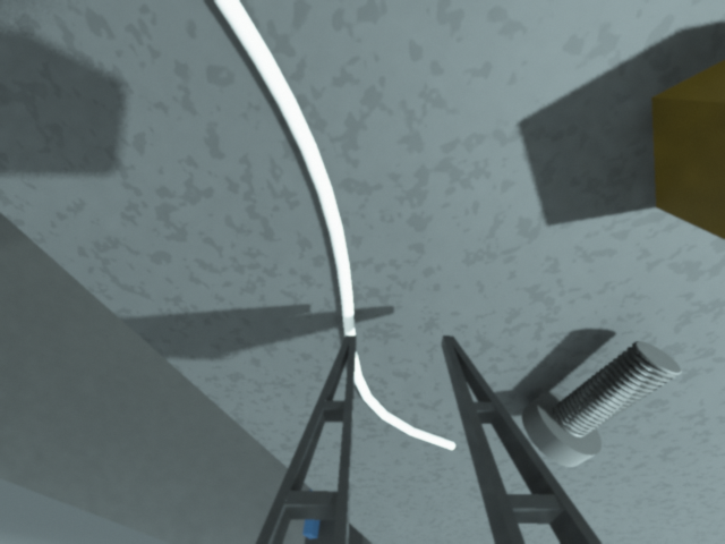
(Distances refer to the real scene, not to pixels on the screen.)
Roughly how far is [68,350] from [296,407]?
6.658ft

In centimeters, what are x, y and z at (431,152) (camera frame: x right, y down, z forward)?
(2.1, -3.6, 8.4)

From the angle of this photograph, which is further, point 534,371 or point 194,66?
point 534,371

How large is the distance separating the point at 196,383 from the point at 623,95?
219 millimetres

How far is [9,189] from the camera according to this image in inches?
3.82

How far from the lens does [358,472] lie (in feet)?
0.736

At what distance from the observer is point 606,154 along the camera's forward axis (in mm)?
82

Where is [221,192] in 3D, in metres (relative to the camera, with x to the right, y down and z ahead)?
(-0.048, -0.027, 0.094)

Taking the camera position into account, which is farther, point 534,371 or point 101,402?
point 101,402

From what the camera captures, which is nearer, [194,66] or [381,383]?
[194,66]

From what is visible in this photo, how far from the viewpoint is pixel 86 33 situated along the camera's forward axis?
0.233 ft

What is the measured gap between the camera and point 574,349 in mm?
130

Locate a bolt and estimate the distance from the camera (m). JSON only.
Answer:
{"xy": [595, 404], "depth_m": 0.122}

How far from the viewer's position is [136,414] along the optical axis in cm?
183.7

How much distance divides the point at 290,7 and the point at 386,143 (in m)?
0.039

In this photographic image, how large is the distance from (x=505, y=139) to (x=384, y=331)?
8.8 centimetres

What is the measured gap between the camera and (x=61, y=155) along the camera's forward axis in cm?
8.9

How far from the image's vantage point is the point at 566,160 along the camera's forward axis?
0.083 metres
